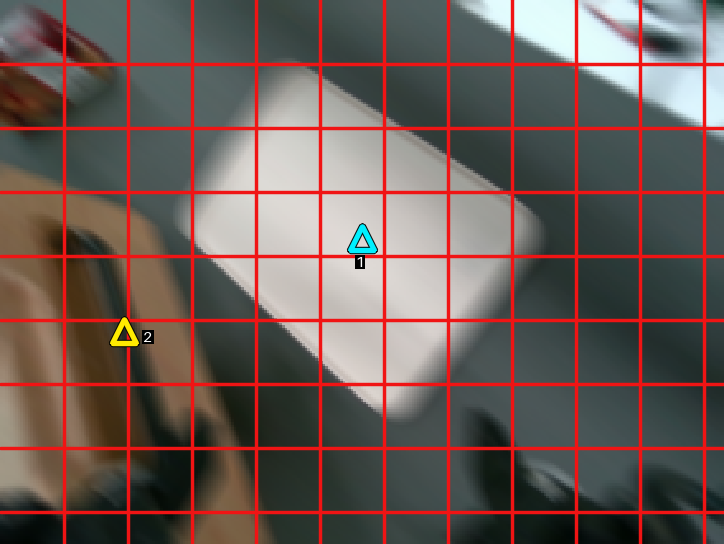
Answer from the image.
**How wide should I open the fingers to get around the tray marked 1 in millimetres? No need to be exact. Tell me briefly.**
Around 274 millimeters across.

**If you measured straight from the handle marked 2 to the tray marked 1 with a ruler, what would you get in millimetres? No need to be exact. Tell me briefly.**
I'd say 290 millimeters.

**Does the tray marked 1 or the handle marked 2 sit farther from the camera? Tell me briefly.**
It's the tray.

